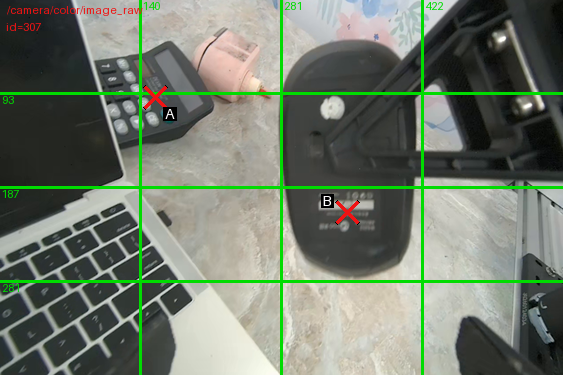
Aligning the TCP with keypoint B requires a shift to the right.
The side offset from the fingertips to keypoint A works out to 174 millimetres to the left.
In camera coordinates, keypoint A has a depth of 321 millimetres.
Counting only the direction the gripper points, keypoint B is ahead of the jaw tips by 41 millimetres.
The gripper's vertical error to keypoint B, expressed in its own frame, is 12 millimetres up.
